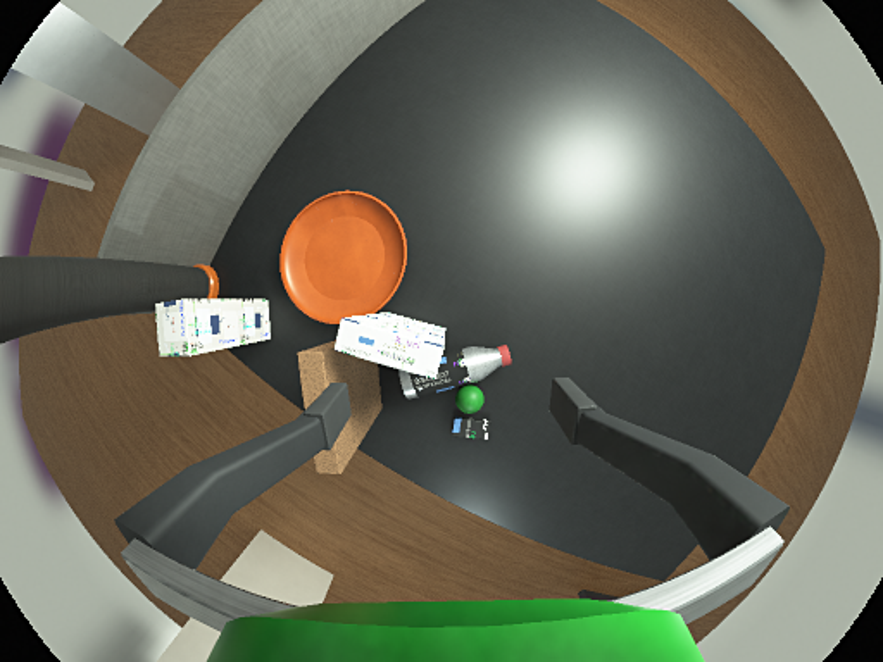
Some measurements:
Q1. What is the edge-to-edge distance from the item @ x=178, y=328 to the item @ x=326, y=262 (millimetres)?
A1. 49 mm

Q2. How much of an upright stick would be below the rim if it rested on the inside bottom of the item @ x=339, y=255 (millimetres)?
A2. 19 mm

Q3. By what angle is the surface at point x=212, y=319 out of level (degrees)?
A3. 90°

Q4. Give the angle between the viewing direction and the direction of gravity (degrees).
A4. 5°

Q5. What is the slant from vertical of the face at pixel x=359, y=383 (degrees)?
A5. 0°

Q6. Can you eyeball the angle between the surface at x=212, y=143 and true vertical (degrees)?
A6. 0°

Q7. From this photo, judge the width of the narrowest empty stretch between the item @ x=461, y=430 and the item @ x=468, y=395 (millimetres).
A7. 19 mm

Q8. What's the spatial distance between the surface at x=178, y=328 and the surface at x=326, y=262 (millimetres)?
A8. 252 mm

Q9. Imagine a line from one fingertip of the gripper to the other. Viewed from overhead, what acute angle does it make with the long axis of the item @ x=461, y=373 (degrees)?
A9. 14°

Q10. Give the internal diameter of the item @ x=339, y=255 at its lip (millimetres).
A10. 202 mm

